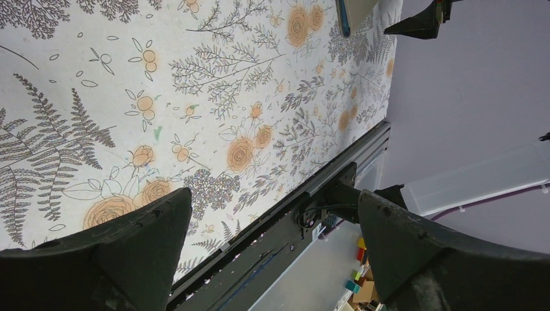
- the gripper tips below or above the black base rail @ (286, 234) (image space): Above
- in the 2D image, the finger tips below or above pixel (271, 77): Below
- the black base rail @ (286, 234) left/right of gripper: Right
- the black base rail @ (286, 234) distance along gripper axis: 12cm
